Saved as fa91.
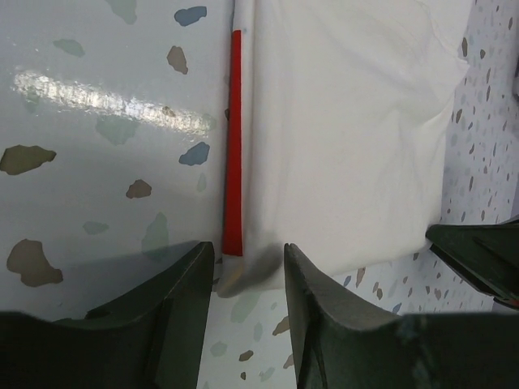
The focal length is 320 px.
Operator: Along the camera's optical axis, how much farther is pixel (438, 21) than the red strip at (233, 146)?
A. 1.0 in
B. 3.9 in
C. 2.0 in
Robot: B. 3.9 in
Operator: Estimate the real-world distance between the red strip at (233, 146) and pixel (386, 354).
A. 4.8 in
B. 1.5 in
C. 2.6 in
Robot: A. 4.8 in
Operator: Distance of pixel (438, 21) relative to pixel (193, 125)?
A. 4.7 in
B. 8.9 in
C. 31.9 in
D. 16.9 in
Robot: B. 8.9 in
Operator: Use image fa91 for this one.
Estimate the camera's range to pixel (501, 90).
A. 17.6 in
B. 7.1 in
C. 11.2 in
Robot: A. 17.6 in
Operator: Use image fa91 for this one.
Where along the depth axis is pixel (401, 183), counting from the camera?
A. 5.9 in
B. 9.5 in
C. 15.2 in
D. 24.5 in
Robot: B. 9.5 in
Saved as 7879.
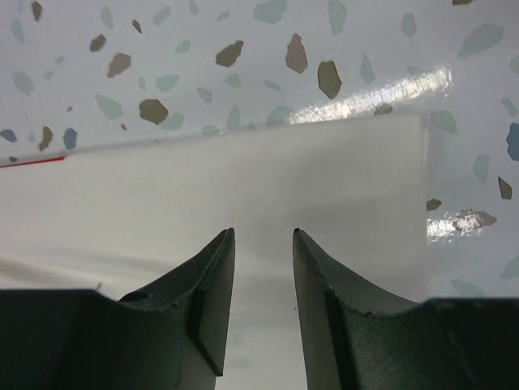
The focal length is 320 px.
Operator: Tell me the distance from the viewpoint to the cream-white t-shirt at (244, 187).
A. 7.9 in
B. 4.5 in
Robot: A. 7.9 in
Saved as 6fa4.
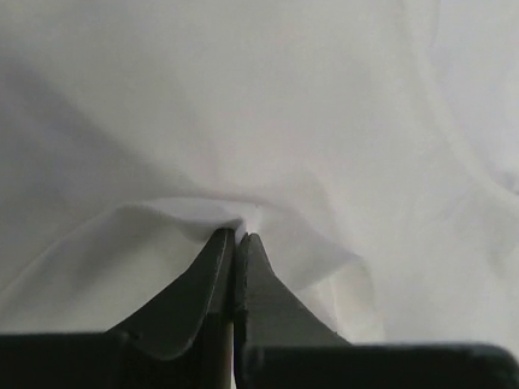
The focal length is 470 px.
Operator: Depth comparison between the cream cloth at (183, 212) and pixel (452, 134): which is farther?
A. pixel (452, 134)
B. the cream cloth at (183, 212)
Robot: A. pixel (452, 134)
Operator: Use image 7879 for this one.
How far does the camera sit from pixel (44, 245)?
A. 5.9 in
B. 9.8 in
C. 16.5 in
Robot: B. 9.8 in
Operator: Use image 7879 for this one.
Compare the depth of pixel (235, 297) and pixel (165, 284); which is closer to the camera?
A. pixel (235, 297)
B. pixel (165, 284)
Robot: B. pixel (165, 284)
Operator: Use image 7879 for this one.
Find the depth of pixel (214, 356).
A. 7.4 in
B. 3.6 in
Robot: B. 3.6 in
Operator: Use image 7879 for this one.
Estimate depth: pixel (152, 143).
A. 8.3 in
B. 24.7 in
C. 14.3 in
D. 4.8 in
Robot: A. 8.3 in
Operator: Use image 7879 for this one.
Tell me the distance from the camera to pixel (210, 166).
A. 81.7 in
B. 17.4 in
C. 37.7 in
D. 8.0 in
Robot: D. 8.0 in
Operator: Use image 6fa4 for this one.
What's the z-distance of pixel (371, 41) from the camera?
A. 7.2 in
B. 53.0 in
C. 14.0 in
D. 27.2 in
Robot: A. 7.2 in
